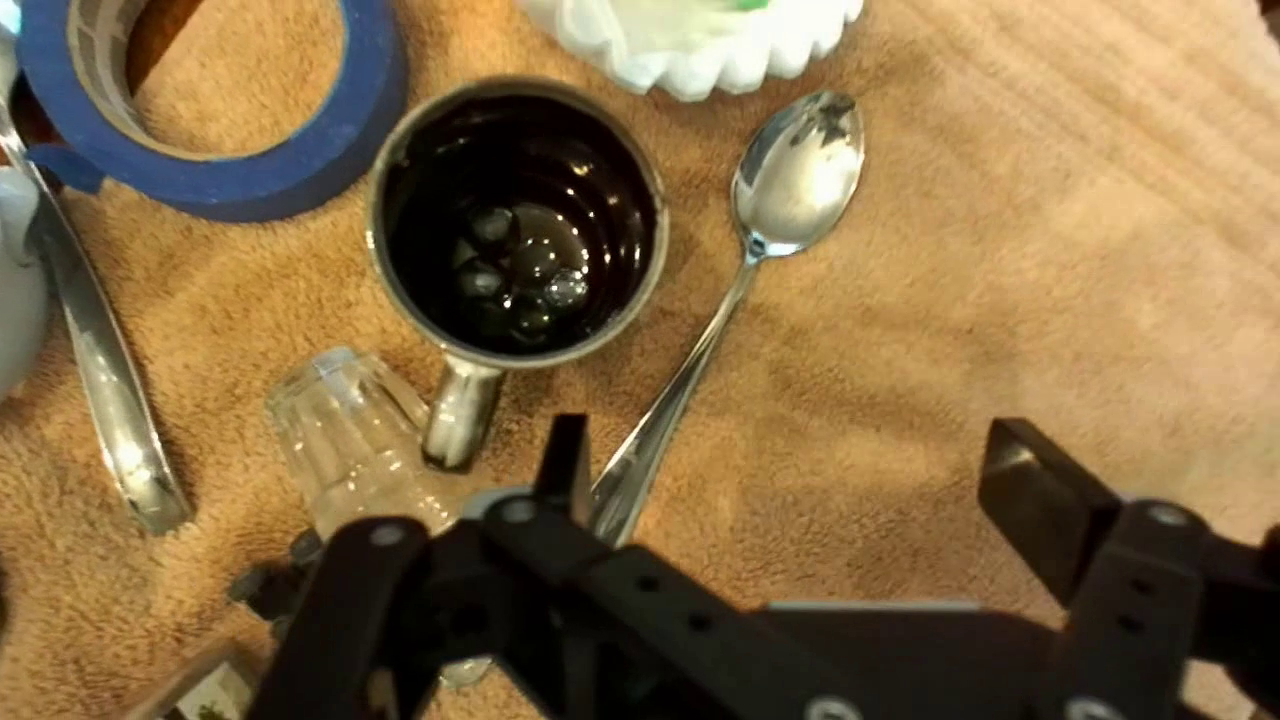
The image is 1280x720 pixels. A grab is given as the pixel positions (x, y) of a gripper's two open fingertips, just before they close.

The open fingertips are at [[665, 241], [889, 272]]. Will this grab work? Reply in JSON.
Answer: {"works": false, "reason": "slips"}

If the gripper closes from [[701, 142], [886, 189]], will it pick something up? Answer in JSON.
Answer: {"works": true}

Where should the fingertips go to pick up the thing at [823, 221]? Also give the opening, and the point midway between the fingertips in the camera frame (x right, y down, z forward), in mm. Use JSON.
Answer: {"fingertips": [[707, 175], [878, 176]], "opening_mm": 68, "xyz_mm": [57, -71, 279]}

